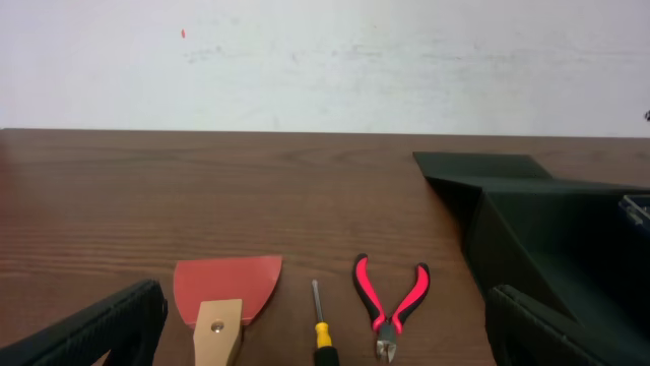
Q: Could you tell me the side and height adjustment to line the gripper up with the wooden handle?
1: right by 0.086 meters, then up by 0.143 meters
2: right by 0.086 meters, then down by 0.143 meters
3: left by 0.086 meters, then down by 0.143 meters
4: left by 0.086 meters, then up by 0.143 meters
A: 3: left by 0.086 meters, then down by 0.143 meters
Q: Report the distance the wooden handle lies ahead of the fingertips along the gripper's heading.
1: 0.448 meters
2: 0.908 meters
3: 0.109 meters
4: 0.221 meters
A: 3: 0.109 meters
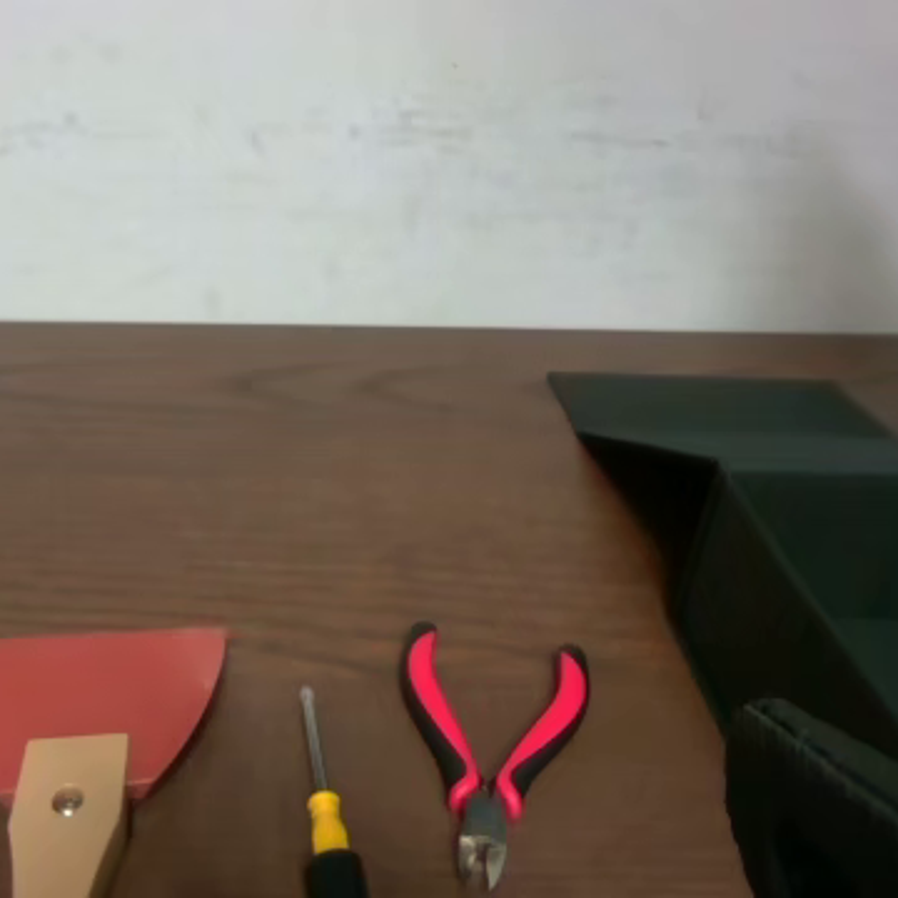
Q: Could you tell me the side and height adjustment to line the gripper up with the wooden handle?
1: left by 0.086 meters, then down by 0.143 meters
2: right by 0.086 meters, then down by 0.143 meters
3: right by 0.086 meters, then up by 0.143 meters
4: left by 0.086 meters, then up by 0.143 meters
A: 1: left by 0.086 meters, then down by 0.143 meters
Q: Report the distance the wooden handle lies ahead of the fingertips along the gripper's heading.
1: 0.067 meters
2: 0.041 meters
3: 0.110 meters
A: 3: 0.110 meters
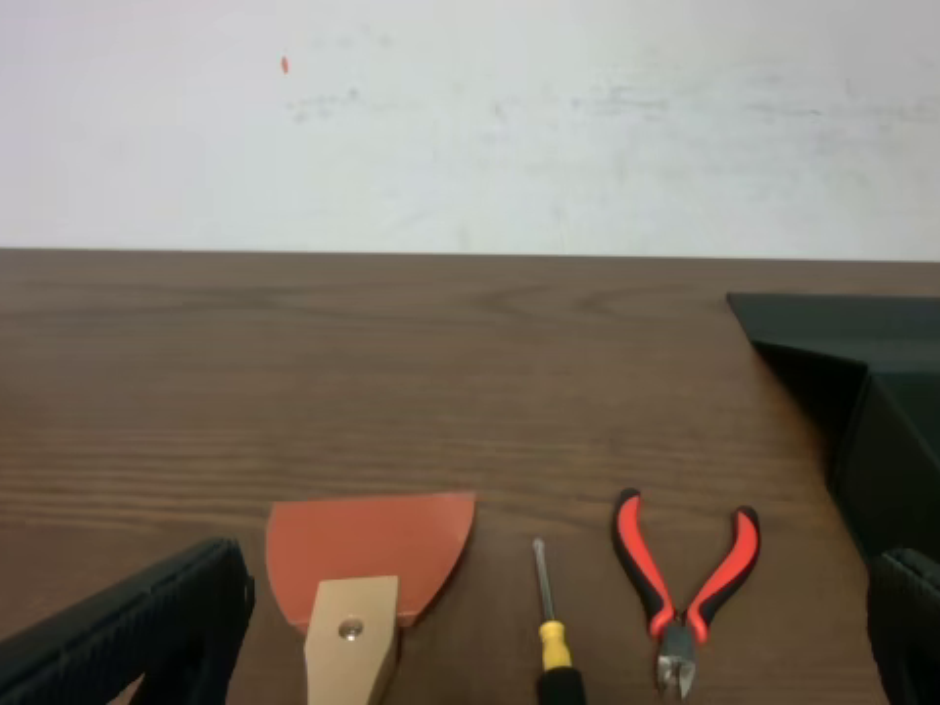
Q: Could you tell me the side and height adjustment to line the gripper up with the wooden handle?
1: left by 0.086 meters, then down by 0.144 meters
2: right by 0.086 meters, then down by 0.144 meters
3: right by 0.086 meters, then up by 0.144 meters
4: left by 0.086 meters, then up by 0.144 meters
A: 1: left by 0.086 meters, then down by 0.144 meters
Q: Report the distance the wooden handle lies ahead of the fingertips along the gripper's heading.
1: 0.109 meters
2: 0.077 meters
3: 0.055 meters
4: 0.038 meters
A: 1: 0.109 meters
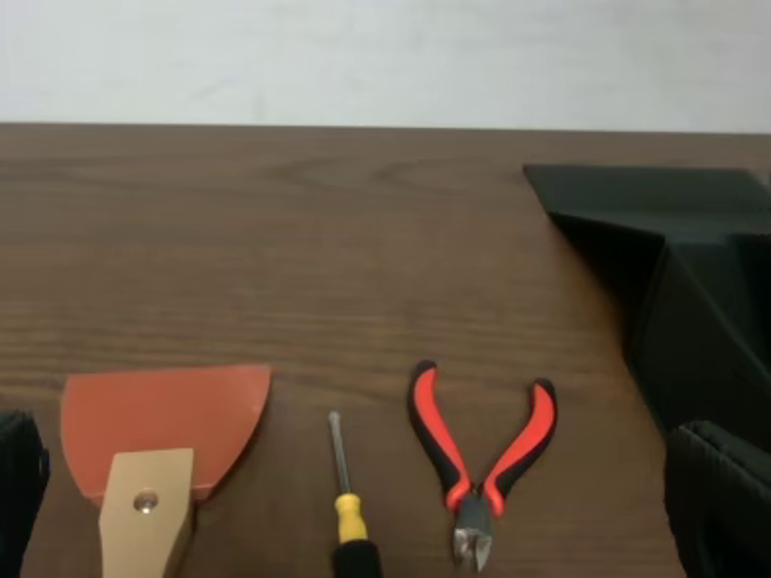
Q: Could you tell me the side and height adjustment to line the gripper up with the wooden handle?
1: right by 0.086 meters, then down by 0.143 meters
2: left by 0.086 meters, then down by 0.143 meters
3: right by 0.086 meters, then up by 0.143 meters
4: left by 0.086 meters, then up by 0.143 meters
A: 2: left by 0.086 meters, then down by 0.143 meters
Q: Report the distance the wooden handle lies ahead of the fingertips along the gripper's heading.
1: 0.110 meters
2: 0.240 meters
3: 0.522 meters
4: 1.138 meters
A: 1: 0.110 meters
